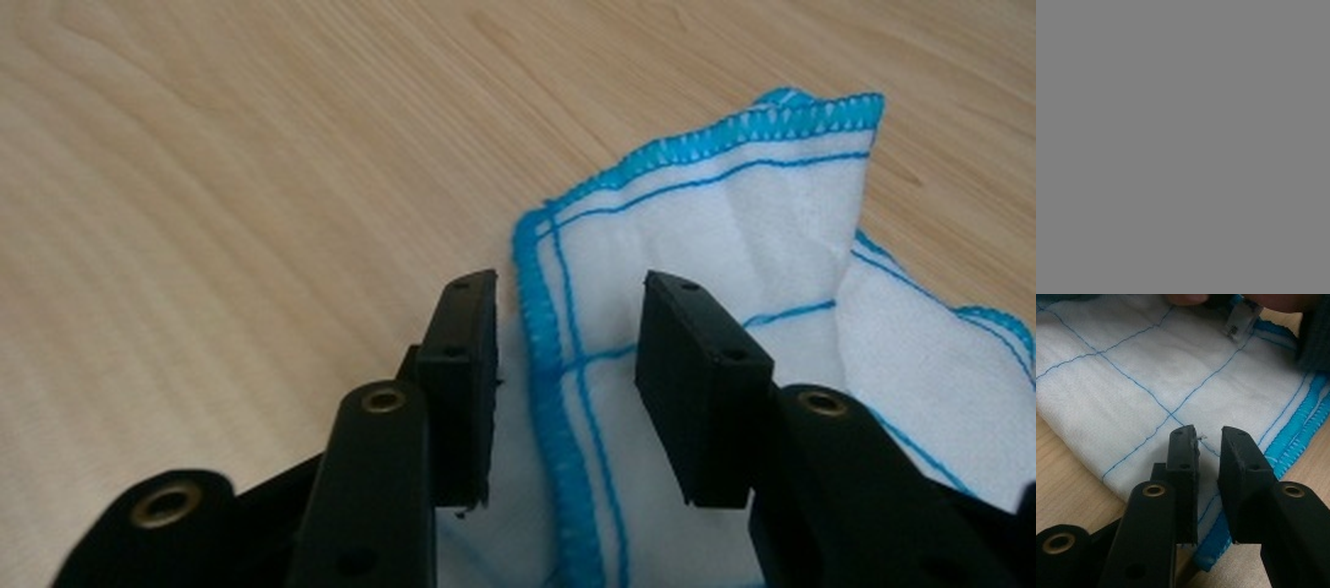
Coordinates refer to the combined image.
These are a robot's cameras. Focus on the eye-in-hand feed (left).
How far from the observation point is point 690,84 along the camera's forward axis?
0.175 m

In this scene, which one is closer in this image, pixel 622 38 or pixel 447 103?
pixel 447 103

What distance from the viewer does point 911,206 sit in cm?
15.7

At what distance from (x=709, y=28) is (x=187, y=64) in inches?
6.86

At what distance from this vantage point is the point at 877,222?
6.01 inches

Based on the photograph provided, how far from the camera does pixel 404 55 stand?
16.9 centimetres

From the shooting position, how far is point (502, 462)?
0.304 feet

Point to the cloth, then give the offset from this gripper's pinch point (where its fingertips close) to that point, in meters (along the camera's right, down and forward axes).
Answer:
(737, 206), offset (0.044, -0.027, 0.015)

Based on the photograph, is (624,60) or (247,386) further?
(624,60)

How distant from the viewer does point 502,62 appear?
17.2 centimetres

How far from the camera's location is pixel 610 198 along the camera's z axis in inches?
5.22

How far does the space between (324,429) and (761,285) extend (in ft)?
0.325

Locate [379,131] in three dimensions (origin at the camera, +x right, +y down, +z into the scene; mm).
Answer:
(-39, -47, 152)

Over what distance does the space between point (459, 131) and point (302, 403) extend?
87 millimetres

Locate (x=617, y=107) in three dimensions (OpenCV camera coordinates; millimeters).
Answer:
(31, -58, 166)

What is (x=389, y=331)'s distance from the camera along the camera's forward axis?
0.401 feet

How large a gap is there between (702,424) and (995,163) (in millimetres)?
171

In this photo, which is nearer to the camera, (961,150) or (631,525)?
(631,525)
